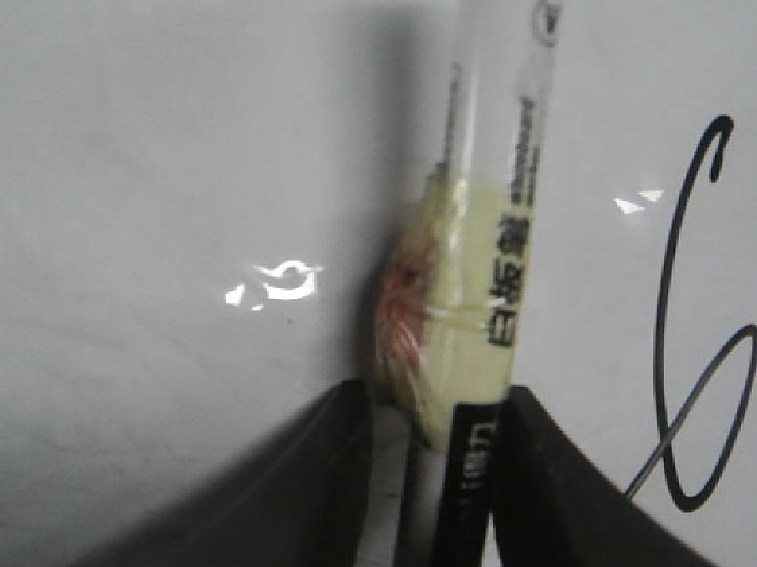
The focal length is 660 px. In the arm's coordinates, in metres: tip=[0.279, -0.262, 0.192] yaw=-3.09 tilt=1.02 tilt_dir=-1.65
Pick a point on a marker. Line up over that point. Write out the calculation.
Marker: at (447, 315)
Going straight down, the gripper lands at: (429, 434)
Gap right in the picture ≈ -0.006 m (measured in the arm's xy plane; from this camera angle, the point appears right of the landing spot)
Gap up in the picture ≈ 0.002 m
Picture right, in the arm's axes = (cos(yaw), sin(yaw)) = (cos(-3.09), sin(-3.09)) = (-0.999, -0.052)
Picture up, in the arm's axes = (-sin(yaw), cos(yaw)) = (0.052, -0.999)
Move = gap right * picture right + gap up * picture up = -0.006 * (-0.999, -0.052) + 0.002 * (0.052, -0.999) = (0.006, -0.002) m
Goal = tip + move = (0.279, -0.262) + (0.006, -0.002) = (0.285, -0.264) m
Distance to move = sqrt(0.006^2 + (-0.002)^2) = 0.006 m
Already lined up (within 0.02 m)? 0.006 < 0.02, so yes
